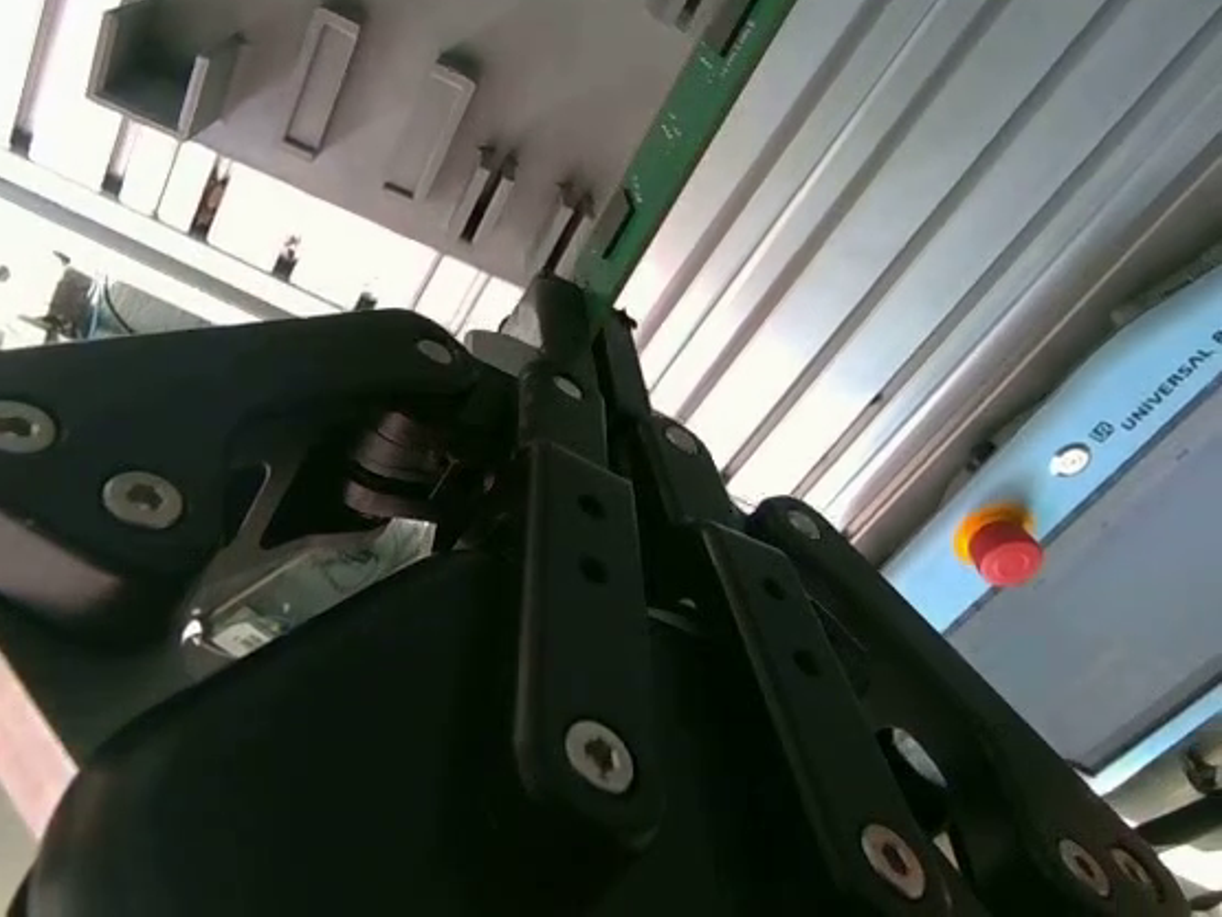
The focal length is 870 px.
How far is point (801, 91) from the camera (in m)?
0.347
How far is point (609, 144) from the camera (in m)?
0.352
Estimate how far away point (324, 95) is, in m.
0.337
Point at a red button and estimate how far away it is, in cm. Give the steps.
Pixel: (1005, 553)
Edge pixels: (980, 529), (1029, 579)
Apparent size = sqrt((1029 - 980)**2 + (579 - 529)**2) = 70 px
Physical size ~ 3.2 cm
Distance from the camera = focal length * physical size / apparent size = 870 * 3.2 / 70 = 39.8 cm
